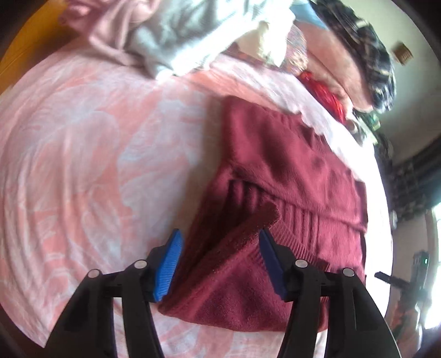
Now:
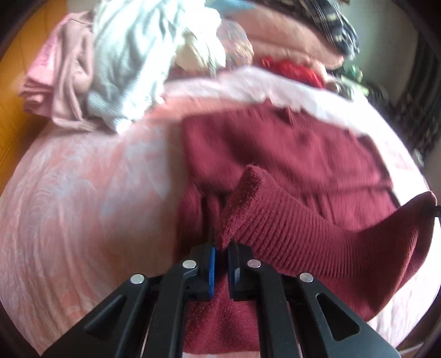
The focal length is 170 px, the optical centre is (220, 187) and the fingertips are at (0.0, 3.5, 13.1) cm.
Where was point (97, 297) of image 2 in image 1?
[92, 249]
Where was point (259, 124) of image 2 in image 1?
[290, 135]
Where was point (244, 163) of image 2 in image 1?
[271, 165]
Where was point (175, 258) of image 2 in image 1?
[194, 230]
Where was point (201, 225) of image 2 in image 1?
[223, 205]
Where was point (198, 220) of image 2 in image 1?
[223, 199]
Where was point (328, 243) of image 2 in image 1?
[309, 256]
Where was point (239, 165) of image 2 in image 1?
[268, 165]
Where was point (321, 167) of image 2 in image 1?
[322, 193]
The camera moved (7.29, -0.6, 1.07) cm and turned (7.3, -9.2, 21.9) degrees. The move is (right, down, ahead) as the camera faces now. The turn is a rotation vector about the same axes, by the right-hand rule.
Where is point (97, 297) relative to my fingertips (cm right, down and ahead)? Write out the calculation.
Match in image 1: (92, 249)
Lens distortion: too large to triangulate
Depth ≈ 13.6 cm
Right of the camera ≈ -15.4 cm
Down from the camera ≈ 13.8 cm
Offset = (right, down, depth) - fingertips = (-15.4, 13.8, 13.6) - (0.0, 3.5, 13.1) = (-15.4, 10.3, 0.5) cm
If I closed now, would that point be between the fingertips? no
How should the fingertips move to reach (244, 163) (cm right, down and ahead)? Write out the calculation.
Match in image 1: (271, 165)
Lens distortion: small
Corrected for the turn = (271, 165) rotated by (-7.3, 9.2, -21.9) degrees = (292, 162)
Parallax in x = 292 - 244 = 48 px
Pixels from centre = 292 - 220 = 72 px
Depth = (focal length * move right - pixels from centre * move ahead) / parallax = (170 * 7.29 - 72 * 1.07) / 48 = (1239.3 - 77.04) / 48 = 1162.26 / 48 = 24.2 cm
Right of the camera = (x - centre x) * depth / focal length = (244 - 220) * 24.2 / 170 = 3.4 cm
Down from the camera = (y - centre y) * depth / focal length = (163 - 187) * 24.2 / 170 = -3.4 cm
Offset = (right, down, depth) - fingertips = (3.4, -3.4, 24.2) - (0.0, 3.5, 13.1) = (3.4, -6.9, 11.1) cm
If I closed now, would that point be between the fingertips? no
